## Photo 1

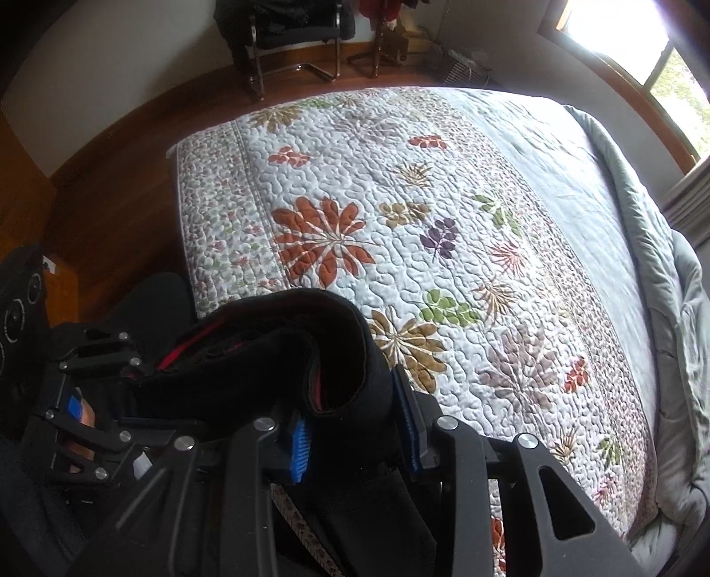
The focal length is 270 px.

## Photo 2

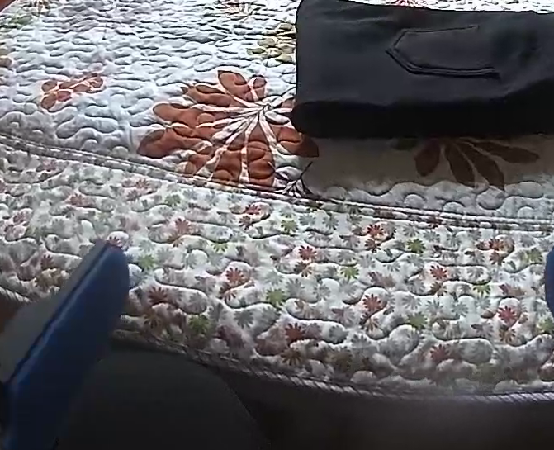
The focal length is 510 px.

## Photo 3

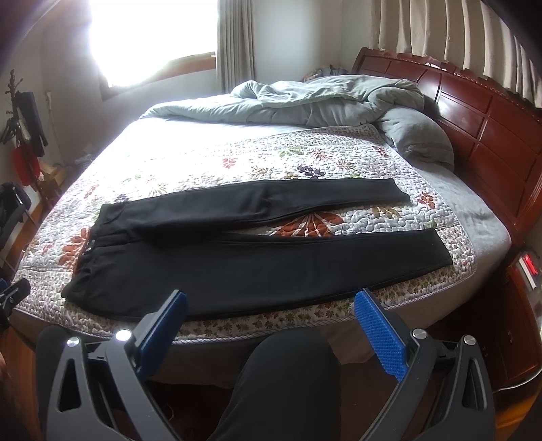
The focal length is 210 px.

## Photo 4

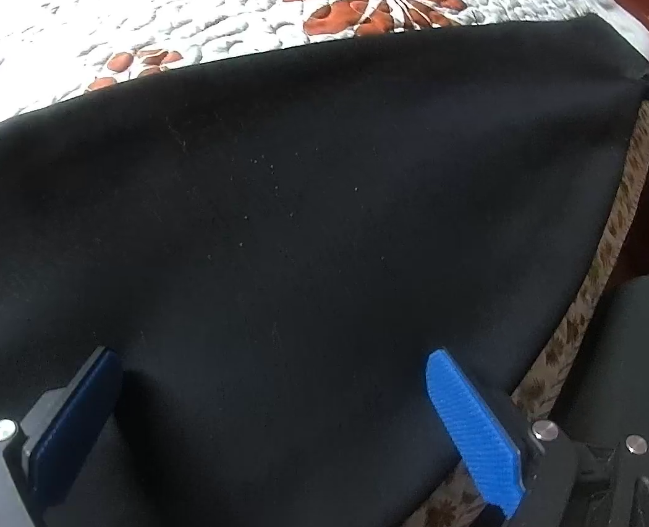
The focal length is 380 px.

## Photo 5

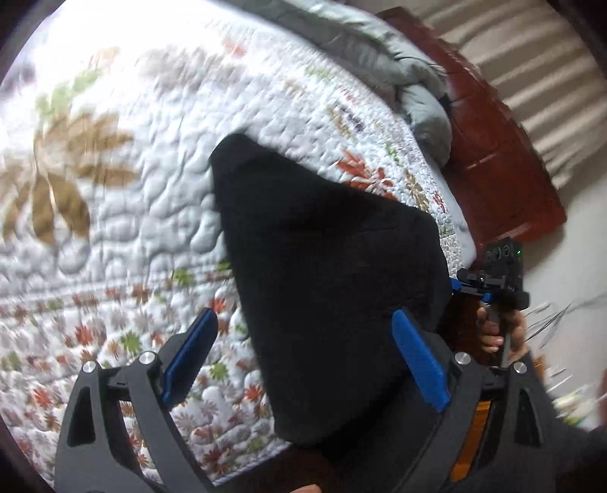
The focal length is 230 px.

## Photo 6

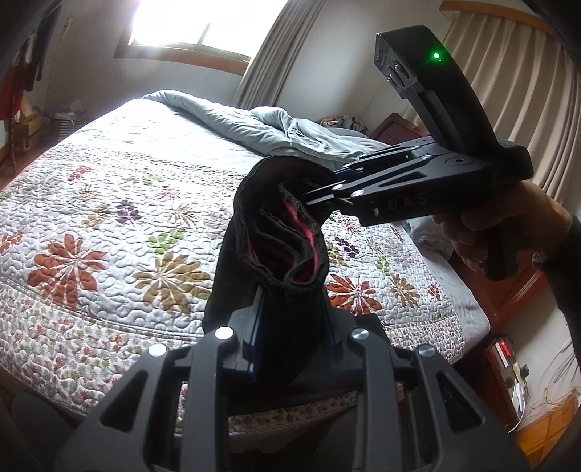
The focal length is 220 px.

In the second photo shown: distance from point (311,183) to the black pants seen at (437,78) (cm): 16.2
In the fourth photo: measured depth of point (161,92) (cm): 13.4
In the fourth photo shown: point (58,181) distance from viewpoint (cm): 11.5
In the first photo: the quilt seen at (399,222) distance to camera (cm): 44.9
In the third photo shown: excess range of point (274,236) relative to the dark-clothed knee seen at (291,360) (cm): 19.7
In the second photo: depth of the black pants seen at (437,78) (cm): 45.6
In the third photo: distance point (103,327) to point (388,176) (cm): 85.9
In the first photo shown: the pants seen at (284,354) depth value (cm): 10.5
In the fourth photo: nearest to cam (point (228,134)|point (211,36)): point (228,134)
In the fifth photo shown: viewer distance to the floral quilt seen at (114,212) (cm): 11.7
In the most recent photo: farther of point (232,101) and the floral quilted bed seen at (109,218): point (232,101)
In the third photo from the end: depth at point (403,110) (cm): 15.8
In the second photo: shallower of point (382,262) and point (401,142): point (382,262)
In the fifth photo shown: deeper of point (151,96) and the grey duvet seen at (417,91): grey duvet seen at (417,91)
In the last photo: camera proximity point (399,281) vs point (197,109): point (399,281)
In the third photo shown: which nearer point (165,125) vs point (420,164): point (420,164)
